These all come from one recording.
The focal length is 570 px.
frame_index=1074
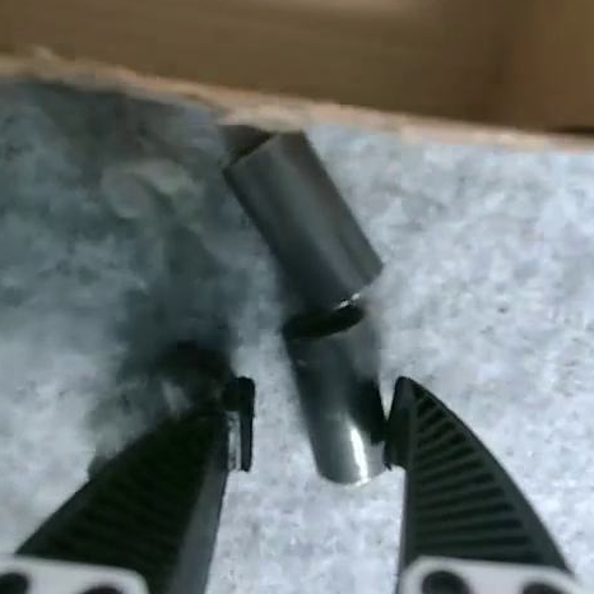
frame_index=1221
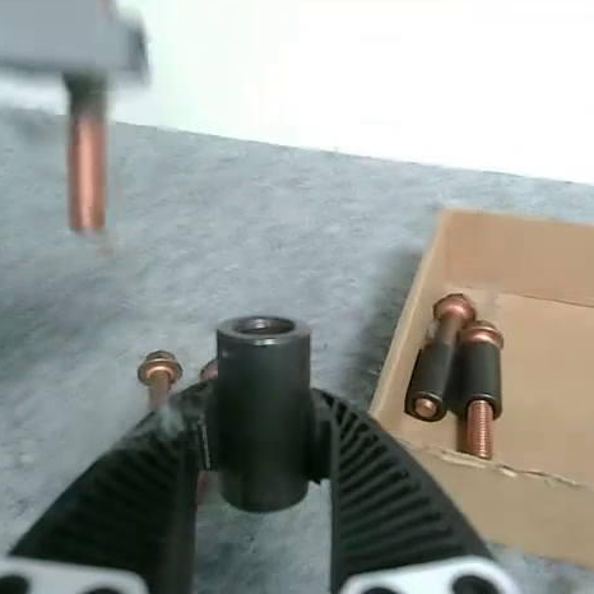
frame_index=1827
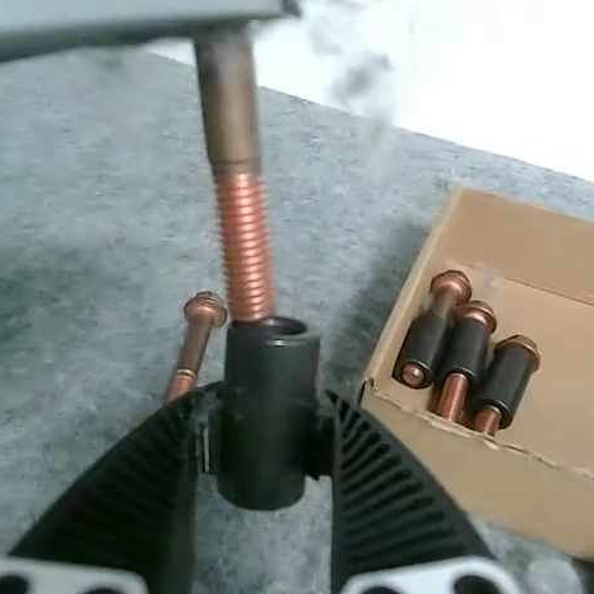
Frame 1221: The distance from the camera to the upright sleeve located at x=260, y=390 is 108 mm.
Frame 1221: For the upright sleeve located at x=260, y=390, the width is 21 mm.
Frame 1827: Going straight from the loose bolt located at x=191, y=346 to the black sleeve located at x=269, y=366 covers 149 mm.
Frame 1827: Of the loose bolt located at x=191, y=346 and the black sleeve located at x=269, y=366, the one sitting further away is the loose bolt.
